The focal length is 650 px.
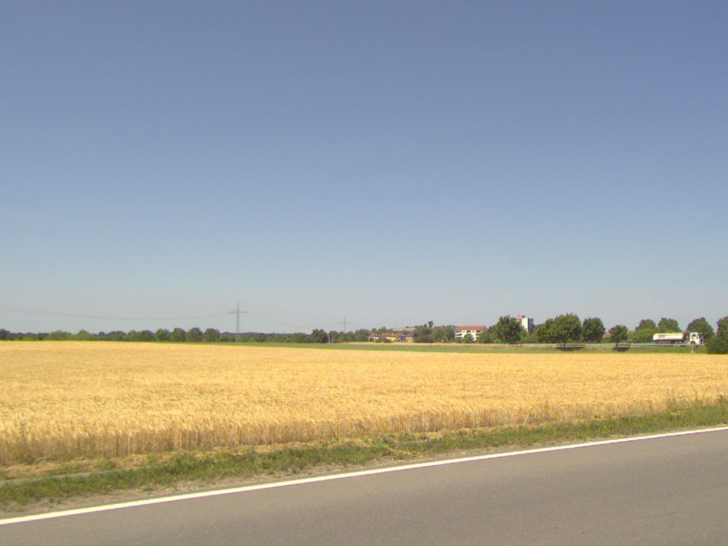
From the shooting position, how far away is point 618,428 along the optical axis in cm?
885

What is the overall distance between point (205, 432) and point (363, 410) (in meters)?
3.84

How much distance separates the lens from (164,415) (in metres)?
13.4

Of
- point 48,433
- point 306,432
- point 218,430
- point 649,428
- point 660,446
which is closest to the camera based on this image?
point 660,446

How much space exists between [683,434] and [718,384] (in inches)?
666

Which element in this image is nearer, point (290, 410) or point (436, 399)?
point (290, 410)

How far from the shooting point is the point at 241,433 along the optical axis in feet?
46.1

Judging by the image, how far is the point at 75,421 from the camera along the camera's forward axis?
12.3 meters

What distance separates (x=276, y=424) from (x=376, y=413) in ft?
8.76

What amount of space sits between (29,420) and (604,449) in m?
10.3

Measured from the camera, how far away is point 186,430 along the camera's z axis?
1350cm

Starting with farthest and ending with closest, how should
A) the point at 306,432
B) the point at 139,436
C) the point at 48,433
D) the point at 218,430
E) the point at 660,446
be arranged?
the point at 306,432, the point at 218,430, the point at 139,436, the point at 48,433, the point at 660,446

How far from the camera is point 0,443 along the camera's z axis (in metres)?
11.7

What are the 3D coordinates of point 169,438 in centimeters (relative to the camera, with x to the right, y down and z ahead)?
(-402, 329, 1337)

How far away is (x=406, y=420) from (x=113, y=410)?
6842 millimetres

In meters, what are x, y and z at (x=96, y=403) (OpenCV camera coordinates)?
(-5.74, 2.73, 14.04)

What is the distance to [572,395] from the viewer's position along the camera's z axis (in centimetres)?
1895

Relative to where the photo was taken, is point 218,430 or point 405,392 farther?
point 405,392

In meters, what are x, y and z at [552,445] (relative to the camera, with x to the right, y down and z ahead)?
(2.26, 1.99, 7.55)

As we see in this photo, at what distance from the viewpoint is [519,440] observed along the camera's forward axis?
7.69 metres

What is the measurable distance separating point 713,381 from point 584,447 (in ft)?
65.5

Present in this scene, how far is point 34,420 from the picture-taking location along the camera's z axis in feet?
40.1

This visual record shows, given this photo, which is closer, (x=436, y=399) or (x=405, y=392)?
(x=436, y=399)
